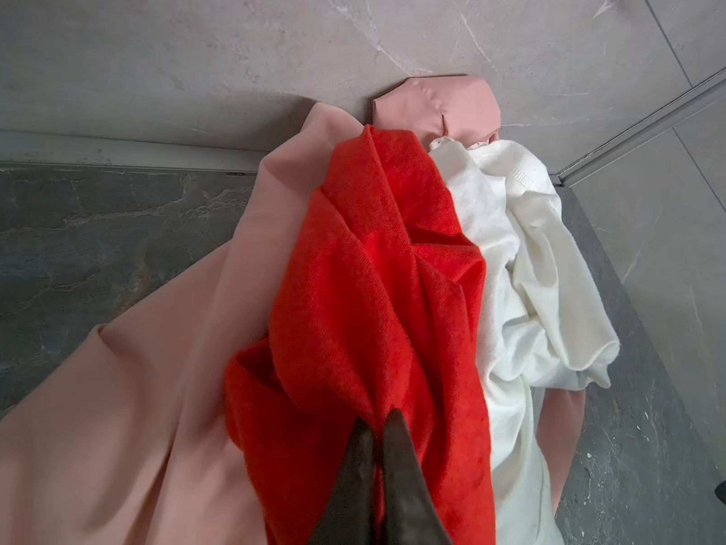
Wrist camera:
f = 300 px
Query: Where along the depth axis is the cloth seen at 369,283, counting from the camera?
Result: 0.107 m
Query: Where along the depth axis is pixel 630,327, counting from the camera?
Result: 0.537 m
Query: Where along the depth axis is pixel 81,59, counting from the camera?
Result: 0.166 m
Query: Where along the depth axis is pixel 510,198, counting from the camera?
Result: 0.243 m
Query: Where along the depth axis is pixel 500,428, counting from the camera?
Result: 0.163 m
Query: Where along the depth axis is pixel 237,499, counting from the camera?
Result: 0.152 m
